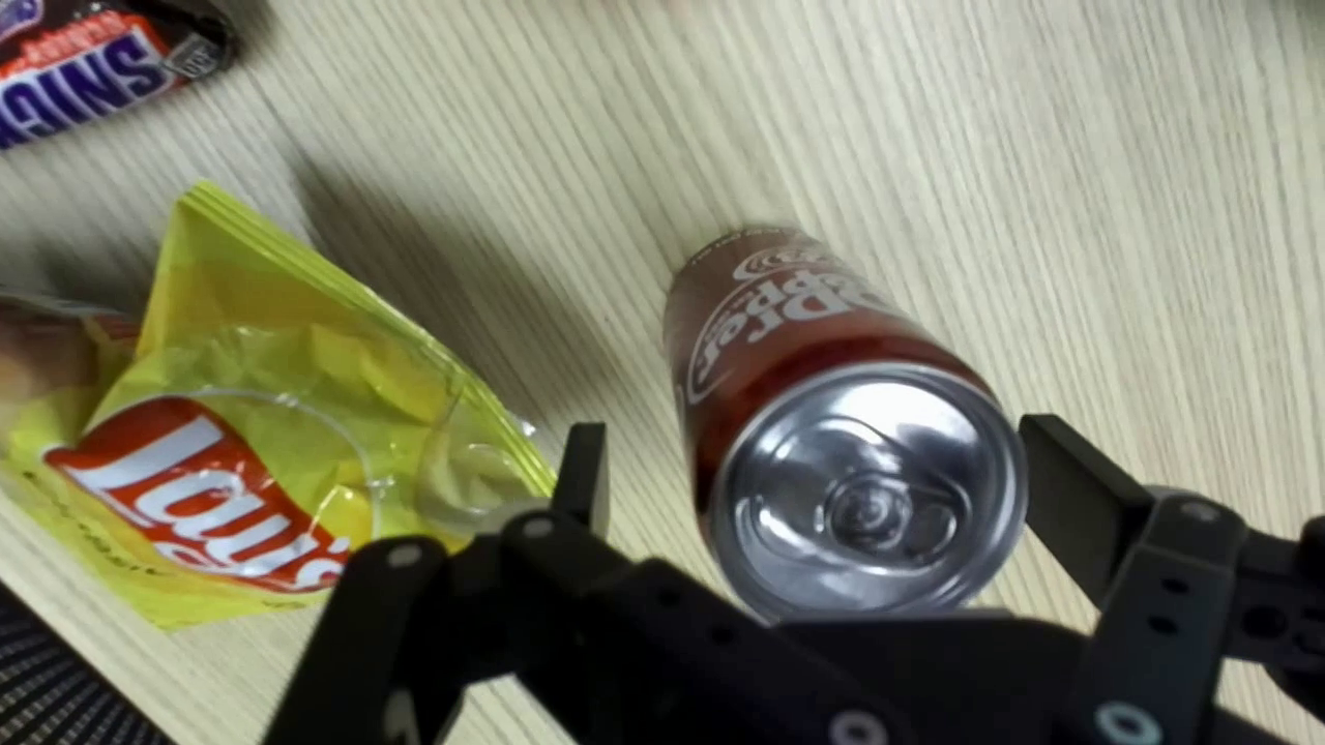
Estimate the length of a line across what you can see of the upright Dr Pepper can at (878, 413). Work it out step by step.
Real span ≈ 5.2 cm
Edge pixels: (688, 449), (992, 392)
Span in pixels = √((992 - 688)² + (449 - 392)²) = 309 px
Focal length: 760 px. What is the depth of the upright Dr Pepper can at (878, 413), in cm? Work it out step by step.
Distance from the camera = focal length · real span / span in pixels = 760 · 5.2 / 309 = 12.8 cm
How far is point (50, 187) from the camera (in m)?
0.196
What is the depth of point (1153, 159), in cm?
21.2
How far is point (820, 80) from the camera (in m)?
0.199
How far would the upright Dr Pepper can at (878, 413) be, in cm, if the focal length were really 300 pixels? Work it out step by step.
Distance from the camera = focal length · real span / span in pixels = 300 · 5.2 / 309 = 5.0 cm
